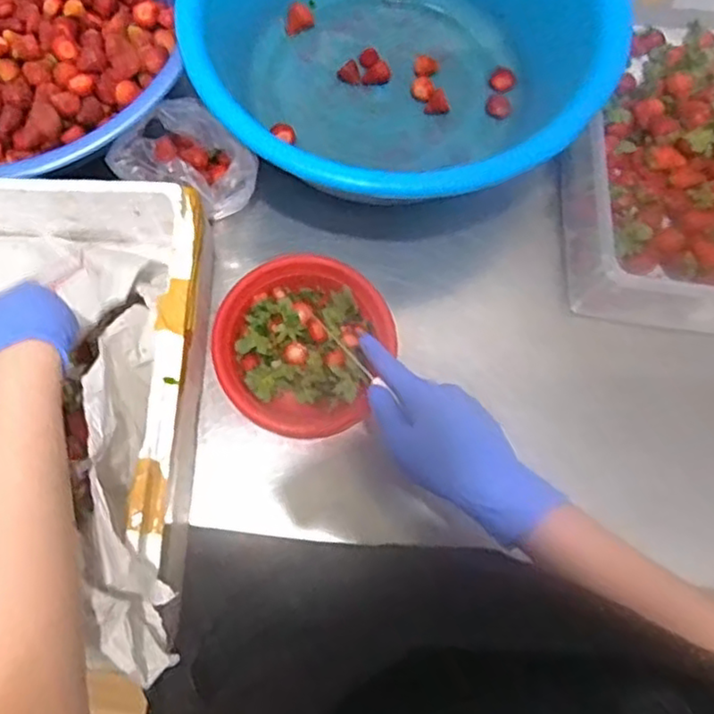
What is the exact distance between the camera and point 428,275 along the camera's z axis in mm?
672

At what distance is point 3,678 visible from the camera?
1.093 ft

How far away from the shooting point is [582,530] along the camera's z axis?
46.0 centimetres

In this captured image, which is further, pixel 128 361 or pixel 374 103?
pixel 374 103

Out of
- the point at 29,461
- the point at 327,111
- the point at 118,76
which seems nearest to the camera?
the point at 29,461

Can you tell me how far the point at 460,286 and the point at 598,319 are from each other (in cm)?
12.6

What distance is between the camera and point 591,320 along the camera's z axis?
66.9 centimetres

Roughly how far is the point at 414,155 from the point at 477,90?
9.7 cm

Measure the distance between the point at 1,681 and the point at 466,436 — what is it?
0.304 meters

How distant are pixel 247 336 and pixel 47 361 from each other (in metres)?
0.227

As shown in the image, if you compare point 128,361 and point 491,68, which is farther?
point 491,68

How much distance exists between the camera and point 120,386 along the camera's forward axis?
53.6cm

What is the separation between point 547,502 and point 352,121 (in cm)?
41.7

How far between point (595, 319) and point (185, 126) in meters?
0.426

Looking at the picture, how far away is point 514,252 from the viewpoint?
0.674 meters

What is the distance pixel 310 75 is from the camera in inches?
27.06

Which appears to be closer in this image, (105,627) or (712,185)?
(105,627)

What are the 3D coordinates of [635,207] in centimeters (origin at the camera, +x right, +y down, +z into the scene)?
(25.8, -14.5, 66.2)

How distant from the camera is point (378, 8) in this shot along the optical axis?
69.5 centimetres

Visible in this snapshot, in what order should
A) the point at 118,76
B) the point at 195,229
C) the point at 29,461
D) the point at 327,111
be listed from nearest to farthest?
1. the point at 29,461
2. the point at 195,229
3. the point at 118,76
4. the point at 327,111

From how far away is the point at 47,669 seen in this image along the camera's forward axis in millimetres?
346

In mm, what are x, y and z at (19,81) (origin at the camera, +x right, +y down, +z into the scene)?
(-319, -259, 574)

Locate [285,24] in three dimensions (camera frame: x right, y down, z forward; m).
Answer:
(-0.076, -0.360, 0.684)
